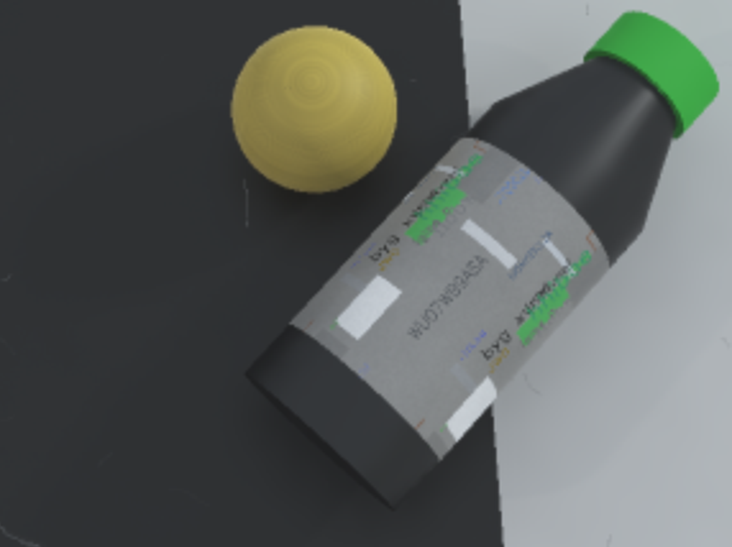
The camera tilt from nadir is 12°.
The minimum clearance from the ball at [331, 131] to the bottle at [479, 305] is 12 millimetres.
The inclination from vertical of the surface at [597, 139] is 68°.
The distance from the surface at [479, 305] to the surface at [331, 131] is 54 millimetres.
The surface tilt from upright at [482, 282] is 77°.
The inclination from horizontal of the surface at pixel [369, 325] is 17°.
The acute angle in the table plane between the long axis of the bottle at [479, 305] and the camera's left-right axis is 48°.
